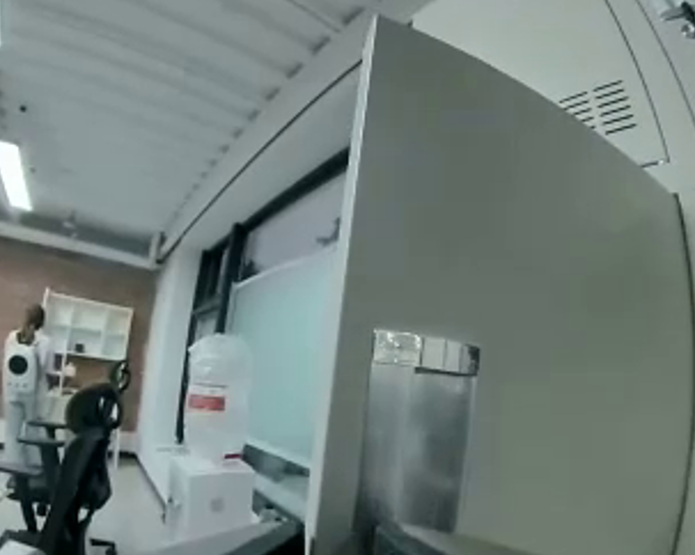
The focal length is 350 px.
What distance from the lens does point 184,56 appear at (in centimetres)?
190.8

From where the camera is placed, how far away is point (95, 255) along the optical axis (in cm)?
408.5

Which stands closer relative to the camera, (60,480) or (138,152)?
(60,480)

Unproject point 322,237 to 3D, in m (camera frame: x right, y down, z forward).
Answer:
(-0.155, -0.251, 2.180)

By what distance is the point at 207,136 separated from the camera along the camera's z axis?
261.2cm

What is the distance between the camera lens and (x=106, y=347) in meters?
3.869

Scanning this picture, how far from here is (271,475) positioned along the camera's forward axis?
1.957 metres

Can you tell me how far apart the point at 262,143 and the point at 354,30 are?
0.934m

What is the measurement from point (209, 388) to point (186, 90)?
6.610ft

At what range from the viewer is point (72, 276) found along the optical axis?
3.867 m

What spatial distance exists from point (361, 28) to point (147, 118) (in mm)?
1731

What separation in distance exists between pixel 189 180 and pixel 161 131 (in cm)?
67.6

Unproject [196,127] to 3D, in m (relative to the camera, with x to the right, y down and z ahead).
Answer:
(-1.128, -1.180, 2.515)

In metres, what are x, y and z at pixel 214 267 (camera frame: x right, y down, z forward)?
(-1.502, -0.148, 3.833)

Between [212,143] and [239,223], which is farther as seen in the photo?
[239,223]

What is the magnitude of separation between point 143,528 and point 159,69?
3.207 meters

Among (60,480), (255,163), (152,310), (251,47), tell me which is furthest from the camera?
(152,310)

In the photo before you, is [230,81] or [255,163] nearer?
[230,81]

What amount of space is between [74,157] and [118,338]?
2326mm

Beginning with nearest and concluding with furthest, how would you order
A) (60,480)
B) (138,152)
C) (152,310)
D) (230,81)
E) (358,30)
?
1. (60,480)
2. (358,30)
3. (230,81)
4. (138,152)
5. (152,310)

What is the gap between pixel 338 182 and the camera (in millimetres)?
2219

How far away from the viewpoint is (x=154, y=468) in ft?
9.335

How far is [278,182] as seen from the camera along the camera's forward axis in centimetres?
261.7
